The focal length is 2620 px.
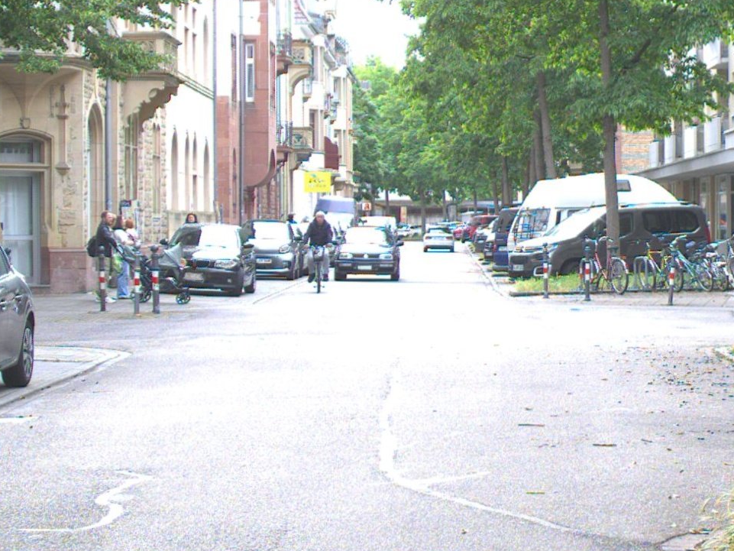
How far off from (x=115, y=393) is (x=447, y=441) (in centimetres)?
594

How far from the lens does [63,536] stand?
12.5 m

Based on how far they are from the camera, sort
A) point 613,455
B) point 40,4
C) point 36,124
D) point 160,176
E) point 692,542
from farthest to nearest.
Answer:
point 160,176 → point 36,124 → point 40,4 → point 613,455 → point 692,542

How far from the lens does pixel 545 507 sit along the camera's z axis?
13.3m

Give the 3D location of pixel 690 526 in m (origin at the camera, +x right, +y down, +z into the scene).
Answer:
(1.54, 1.19, 12.45)

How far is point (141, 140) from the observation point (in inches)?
2176

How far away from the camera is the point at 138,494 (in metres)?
14.4

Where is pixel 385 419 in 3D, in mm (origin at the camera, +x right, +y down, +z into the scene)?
(132, 1046, 19128)

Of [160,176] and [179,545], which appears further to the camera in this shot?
[160,176]

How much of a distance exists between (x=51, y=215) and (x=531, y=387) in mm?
30762

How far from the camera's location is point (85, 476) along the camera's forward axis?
608 inches

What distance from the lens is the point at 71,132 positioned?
51.2 meters

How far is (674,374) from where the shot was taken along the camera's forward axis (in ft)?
78.8

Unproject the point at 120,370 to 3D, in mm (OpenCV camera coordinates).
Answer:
(-2474, 946, 26435)

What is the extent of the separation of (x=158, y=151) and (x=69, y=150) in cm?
733

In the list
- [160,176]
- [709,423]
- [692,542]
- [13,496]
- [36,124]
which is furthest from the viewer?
[160,176]

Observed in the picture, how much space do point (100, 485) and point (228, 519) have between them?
6.66 ft

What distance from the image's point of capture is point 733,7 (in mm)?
50428

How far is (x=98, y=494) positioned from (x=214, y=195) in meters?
58.7

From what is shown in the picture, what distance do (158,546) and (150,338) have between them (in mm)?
20560

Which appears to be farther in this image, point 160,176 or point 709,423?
point 160,176

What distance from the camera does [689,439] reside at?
17025 mm

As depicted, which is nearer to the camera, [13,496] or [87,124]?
[13,496]
